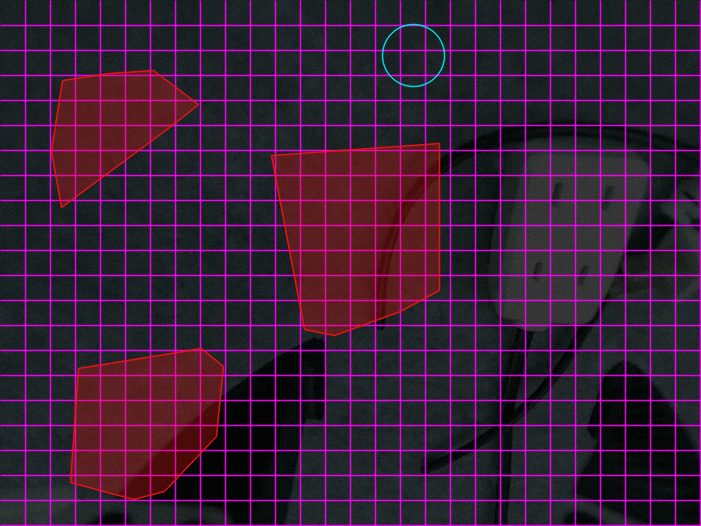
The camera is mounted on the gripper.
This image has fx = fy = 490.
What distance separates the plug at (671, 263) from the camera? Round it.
approx. 15 centimeters
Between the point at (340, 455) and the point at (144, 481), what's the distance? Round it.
approx. 14 centimeters
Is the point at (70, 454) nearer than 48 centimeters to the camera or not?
yes
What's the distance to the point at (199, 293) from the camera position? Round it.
approx. 17 centimeters
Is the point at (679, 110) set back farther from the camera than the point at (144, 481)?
yes
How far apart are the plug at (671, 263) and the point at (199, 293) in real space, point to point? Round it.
approx. 15 centimeters
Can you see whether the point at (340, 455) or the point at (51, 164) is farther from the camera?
the point at (340, 455)
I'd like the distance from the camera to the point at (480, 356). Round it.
approx. 18 centimeters
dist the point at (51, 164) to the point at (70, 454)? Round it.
approx. 13 centimeters
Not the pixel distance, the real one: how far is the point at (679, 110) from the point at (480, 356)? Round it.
approx. 10 centimeters
